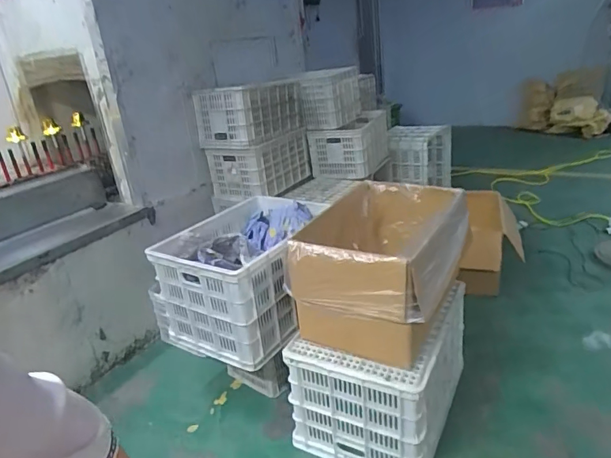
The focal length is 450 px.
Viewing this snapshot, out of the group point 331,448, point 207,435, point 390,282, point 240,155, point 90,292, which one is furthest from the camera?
point 240,155

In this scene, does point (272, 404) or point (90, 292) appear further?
point (90, 292)

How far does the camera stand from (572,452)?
1.510 metres

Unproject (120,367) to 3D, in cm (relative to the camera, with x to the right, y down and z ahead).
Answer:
(-85.1, 64.1, 207.6)

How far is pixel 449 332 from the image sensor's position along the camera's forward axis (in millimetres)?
1567

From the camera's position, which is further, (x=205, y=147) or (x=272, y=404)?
(x=205, y=147)

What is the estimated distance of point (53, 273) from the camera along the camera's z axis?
184.4 centimetres

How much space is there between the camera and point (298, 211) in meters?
2.015

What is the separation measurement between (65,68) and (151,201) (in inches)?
30.69

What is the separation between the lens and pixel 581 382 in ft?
5.885

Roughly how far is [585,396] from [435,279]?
974 millimetres

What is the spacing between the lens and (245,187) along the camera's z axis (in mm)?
2398

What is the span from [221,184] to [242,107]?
17.56 inches

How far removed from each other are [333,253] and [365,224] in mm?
594

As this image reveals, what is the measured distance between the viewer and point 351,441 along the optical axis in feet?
4.792

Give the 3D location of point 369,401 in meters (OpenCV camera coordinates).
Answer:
(0.193, 0.522, 1.363)

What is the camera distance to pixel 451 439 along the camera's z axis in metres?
1.482

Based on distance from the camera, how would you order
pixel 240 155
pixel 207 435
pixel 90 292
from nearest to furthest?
pixel 207 435 → pixel 90 292 → pixel 240 155

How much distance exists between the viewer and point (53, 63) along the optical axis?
88.41 inches

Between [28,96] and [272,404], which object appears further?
[28,96]

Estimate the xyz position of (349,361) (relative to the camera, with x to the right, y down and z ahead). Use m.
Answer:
(0.137, 0.413, 1.402)

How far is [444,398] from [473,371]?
0.183 m

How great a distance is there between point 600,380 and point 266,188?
1716 millimetres
